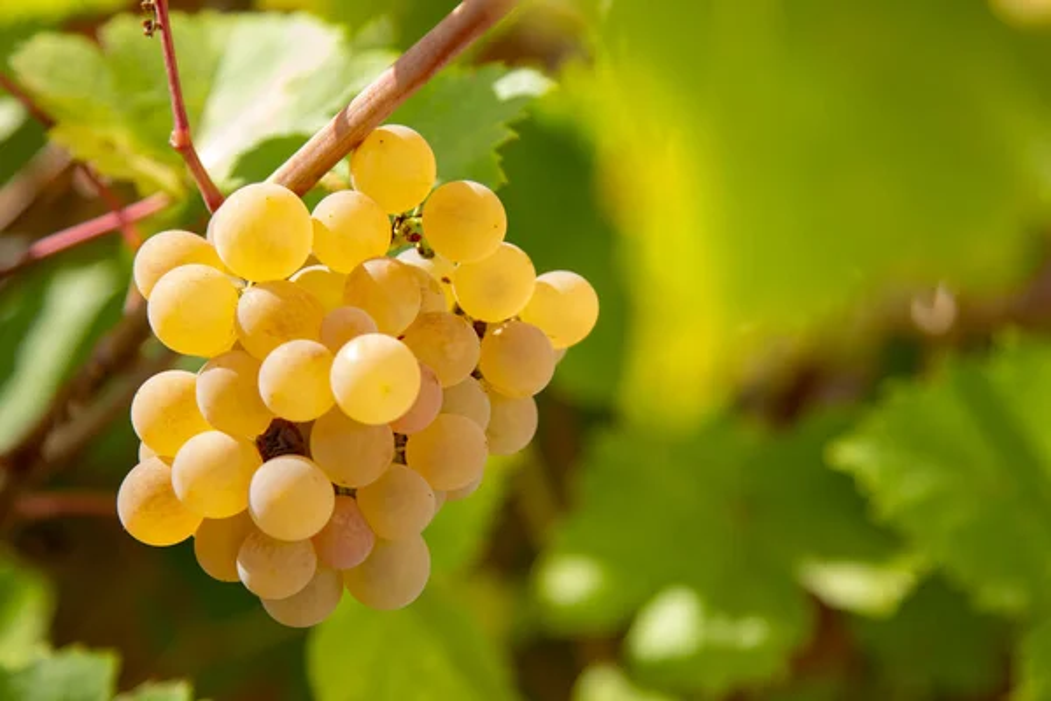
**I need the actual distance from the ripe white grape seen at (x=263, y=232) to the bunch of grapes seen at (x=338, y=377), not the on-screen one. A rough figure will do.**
28 millimeters

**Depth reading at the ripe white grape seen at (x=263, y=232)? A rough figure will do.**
255 millimeters

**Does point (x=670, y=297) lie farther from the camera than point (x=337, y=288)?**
no

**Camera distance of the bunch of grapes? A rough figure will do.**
245 millimeters

